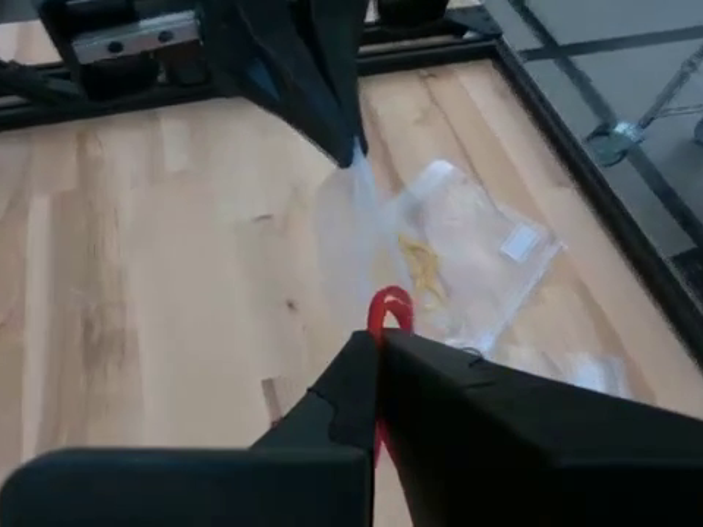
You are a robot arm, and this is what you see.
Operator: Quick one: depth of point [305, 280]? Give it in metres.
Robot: 0.420 m.
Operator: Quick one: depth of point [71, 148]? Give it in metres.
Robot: 0.473 m.
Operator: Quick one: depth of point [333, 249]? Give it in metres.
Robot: 0.439 m.
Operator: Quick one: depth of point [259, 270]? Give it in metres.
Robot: 0.421 m.
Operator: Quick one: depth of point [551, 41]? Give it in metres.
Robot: 1.869 m.
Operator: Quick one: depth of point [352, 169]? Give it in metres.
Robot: 0.184 m.
